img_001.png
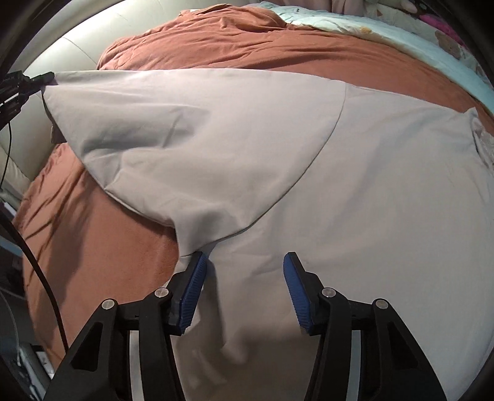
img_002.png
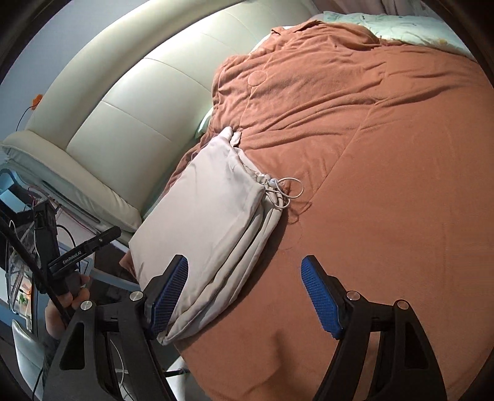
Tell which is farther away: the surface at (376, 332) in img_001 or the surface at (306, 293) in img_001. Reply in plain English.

It's the surface at (306, 293) in img_001.

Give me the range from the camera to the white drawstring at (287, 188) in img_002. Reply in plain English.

It's 29.2 centimetres away.

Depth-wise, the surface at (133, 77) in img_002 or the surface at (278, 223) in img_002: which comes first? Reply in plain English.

Going with the surface at (278, 223) in img_002.

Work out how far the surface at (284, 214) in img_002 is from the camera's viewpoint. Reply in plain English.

It's about 27.3 centimetres away.

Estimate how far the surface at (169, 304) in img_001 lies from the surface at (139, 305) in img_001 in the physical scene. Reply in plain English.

About 1.3 centimetres apart.

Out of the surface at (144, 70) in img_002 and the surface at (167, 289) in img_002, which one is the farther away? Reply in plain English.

My answer is the surface at (144, 70) in img_002.

